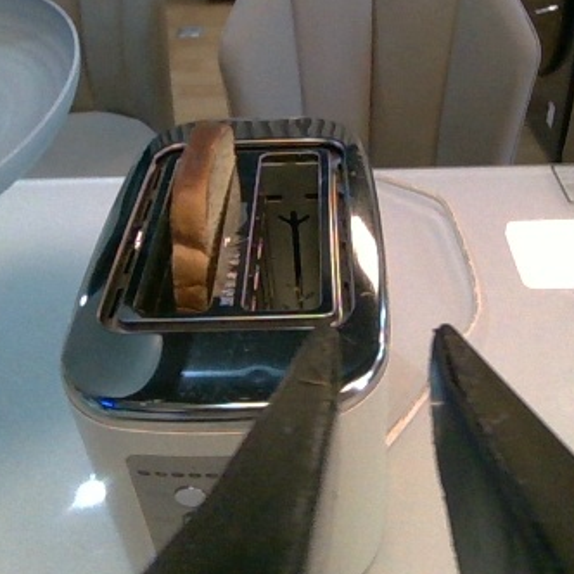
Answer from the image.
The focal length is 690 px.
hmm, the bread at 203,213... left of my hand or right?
left
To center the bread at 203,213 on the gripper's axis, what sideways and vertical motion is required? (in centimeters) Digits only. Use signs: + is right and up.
(-7.0, -11.5)
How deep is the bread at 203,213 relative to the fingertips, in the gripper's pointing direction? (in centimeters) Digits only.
22.1
